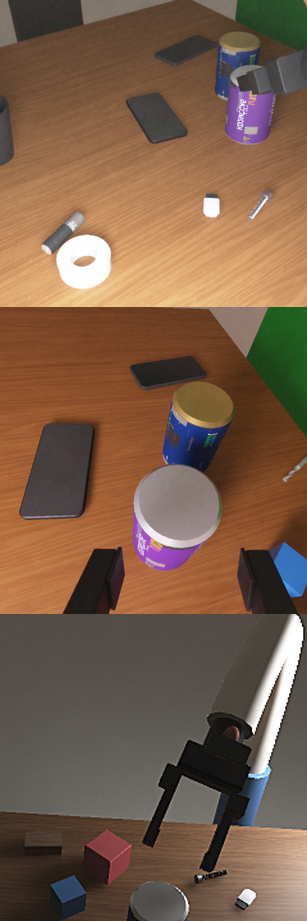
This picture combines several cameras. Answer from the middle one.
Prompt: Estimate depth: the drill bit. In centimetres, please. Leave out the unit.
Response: 37.0

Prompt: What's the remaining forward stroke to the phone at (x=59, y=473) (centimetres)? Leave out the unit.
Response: 16.1

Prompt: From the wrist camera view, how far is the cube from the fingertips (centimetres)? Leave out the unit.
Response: 17.2

